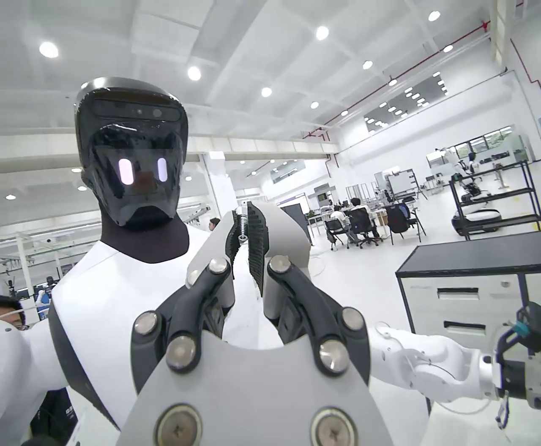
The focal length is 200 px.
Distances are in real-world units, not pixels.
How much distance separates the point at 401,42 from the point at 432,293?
5.992 meters

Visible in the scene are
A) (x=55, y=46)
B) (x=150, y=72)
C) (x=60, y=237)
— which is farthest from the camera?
(x=60, y=237)

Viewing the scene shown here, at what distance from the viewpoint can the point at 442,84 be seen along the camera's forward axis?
4850 millimetres

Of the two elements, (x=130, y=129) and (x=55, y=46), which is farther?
(x=55, y=46)

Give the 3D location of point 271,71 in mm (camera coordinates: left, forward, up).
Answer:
(-252, 4079, 3006)

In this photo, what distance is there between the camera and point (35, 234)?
456.5 centimetres

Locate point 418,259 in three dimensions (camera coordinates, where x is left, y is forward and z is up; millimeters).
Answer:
(-649, 790, -175)

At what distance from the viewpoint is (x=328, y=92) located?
5168 millimetres

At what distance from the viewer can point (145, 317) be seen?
0.071 m

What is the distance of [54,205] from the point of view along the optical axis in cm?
463.2

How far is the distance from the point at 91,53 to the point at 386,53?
5.826 meters

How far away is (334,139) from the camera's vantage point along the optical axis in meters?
7.159

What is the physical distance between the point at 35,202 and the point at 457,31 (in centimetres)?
1068.7

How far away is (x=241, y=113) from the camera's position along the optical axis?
4.869 m

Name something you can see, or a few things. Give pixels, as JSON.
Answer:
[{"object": "small silver screw", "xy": [241, 223]}]

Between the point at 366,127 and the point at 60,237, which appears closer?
the point at 60,237

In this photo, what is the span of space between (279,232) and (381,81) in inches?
283.80

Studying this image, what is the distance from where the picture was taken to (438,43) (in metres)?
4.330
